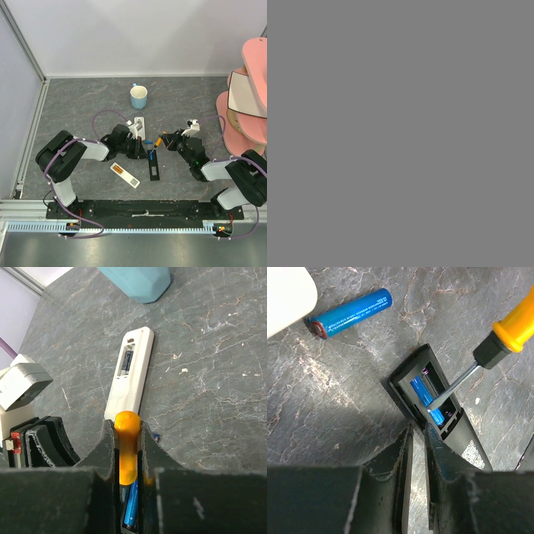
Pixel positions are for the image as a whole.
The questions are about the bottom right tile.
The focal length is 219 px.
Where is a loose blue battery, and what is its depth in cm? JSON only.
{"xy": [350, 311], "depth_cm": 10.3}
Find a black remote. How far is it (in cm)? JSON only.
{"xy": [462, 439], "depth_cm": 17.5}
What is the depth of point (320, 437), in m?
0.112
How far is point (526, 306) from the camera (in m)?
0.095
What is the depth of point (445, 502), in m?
0.061
